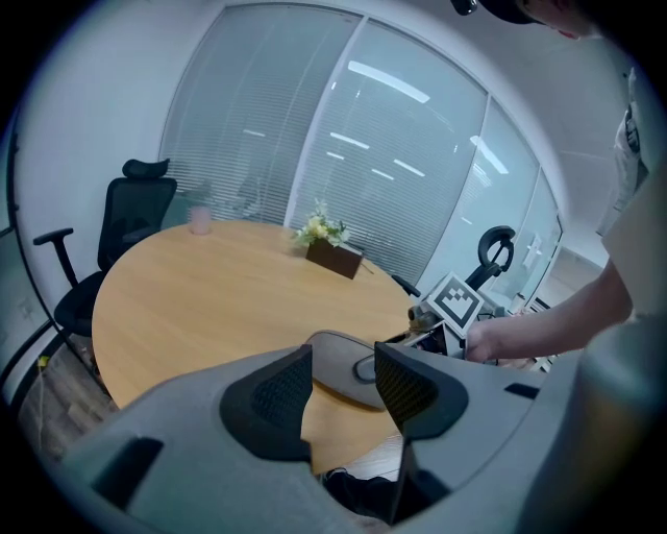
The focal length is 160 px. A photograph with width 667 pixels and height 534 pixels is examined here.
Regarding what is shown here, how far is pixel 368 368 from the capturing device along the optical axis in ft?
0.546

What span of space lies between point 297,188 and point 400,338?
89.1 cm

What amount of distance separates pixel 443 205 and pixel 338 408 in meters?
1.246

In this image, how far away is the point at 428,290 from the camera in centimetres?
126.4

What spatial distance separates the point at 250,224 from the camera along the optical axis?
741 millimetres

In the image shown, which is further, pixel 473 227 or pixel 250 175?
pixel 473 227

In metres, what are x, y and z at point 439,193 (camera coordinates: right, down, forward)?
(0.699, -0.501, 0.909)

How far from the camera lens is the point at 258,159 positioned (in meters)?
0.748

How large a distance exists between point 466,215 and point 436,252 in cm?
38.4

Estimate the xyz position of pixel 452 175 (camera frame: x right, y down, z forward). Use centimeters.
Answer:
(80.1, -63.0, 85.4)

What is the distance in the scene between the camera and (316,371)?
192mm

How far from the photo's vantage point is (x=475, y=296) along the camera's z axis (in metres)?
0.168

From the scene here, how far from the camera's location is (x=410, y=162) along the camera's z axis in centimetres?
81.6

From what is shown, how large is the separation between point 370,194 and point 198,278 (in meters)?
0.921

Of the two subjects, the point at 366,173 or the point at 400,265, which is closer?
the point at 366,173

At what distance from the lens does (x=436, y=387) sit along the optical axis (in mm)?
44

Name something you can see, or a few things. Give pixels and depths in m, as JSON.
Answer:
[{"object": "case", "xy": [345, 368], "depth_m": 0.180}]

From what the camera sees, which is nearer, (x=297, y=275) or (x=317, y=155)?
(x=297, y=275)
